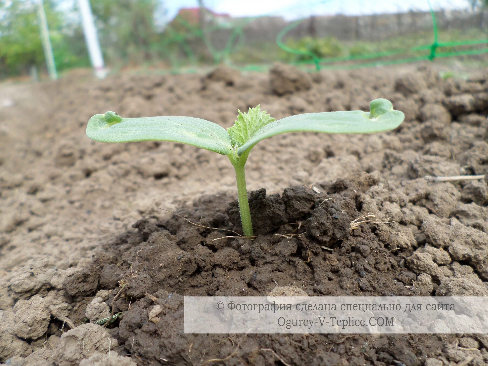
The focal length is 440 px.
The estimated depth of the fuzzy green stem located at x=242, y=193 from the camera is 13.0 centimetres.
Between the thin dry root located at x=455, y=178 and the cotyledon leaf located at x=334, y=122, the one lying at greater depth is the thin dry root.
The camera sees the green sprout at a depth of 12.8 centimetres.
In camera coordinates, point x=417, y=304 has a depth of 12.0 centimetres.
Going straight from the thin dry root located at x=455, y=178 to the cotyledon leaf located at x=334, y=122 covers 7.2 centimetres.
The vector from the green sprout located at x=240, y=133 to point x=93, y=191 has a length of 11.9 centimetres.
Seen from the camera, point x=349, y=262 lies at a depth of 12.8 centimetres.
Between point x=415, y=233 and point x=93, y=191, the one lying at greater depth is point x=93, y=191.
